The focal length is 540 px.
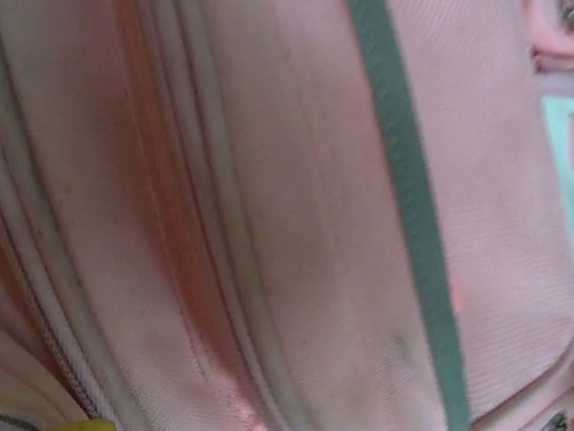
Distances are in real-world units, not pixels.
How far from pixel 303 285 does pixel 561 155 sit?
156 millimetres

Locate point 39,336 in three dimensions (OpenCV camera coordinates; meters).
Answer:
(-0.049, 0.024, 0.111)

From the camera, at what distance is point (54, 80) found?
111mm

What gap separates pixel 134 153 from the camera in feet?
0.391

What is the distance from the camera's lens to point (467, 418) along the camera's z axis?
143mm

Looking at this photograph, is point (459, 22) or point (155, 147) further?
point (459, 22)

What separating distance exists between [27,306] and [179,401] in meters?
0.036

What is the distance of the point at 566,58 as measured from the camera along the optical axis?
0.754 feet

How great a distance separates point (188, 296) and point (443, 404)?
0.072 m

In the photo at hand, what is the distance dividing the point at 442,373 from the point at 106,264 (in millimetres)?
87

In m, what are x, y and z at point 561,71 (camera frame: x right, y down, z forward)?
(0.118, -0.062, 0.224)

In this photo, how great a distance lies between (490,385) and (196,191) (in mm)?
110

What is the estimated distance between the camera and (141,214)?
119 mm

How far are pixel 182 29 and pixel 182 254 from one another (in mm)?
46

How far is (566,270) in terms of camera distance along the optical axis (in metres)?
0.194

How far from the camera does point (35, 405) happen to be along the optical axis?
104 millimetres

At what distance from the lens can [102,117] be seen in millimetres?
116

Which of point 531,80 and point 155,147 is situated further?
point 531,80

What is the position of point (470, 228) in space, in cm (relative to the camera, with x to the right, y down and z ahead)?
(5.8, 0.4, 16.6)

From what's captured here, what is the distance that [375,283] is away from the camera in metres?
0.126

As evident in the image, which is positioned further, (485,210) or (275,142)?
(485,210)
